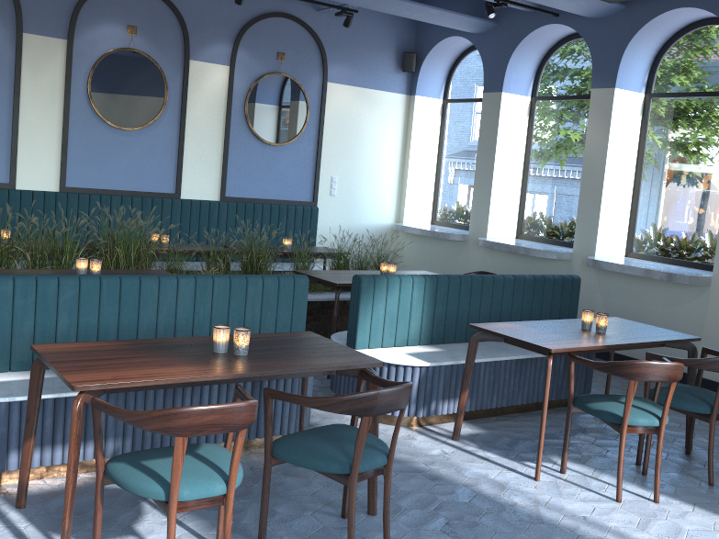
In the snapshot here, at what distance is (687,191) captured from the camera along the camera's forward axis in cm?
786

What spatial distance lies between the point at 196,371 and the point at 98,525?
2.28 ft

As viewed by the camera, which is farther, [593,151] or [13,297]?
[593,151]

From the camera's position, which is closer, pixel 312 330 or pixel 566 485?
pixel 566 485

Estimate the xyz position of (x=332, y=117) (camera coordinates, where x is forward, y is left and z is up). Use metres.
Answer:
(10.05, 0.33, 1.88)

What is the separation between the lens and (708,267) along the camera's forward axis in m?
7.66

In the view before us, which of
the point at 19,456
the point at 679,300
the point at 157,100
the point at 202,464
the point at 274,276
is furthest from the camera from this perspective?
the point at 157,100

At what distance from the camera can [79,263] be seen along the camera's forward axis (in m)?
5.62

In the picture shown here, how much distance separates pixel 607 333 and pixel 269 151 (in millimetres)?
5481

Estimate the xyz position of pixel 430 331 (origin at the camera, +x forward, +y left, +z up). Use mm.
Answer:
(5821, -506, -439)

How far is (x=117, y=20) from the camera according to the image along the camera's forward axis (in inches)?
332

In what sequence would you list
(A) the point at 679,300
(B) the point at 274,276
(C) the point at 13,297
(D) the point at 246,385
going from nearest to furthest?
(C) the point at 13,297
(D) the point at 246,385
(B) the point at 274,276
(A) the point at 679,300

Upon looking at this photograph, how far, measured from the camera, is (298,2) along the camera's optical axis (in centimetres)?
955

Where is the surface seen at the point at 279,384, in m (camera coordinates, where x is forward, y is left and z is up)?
(4.70, 0.46, -0.66)

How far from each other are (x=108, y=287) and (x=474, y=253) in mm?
5850

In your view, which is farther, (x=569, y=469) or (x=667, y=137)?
(x=667, y=137)

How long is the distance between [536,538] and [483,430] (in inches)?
63.2

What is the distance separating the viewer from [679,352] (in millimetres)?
7375

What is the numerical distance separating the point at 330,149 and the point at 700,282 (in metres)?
4.79

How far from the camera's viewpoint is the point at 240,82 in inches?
366

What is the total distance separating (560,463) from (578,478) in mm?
243

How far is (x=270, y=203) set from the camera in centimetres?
972

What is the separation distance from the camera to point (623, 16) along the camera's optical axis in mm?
7871
